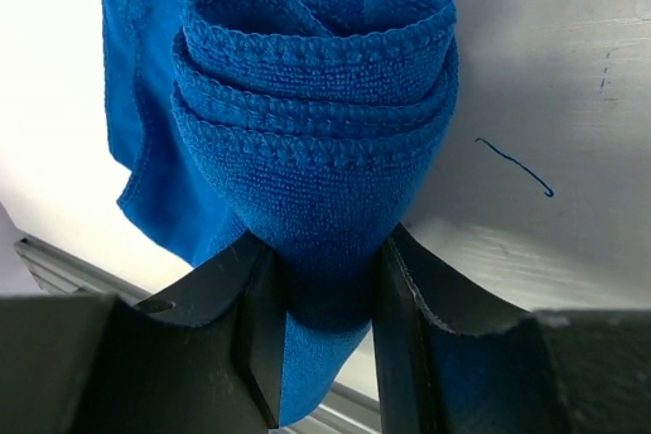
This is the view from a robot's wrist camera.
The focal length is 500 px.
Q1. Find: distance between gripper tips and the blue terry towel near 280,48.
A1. Roughly 2.9 in.

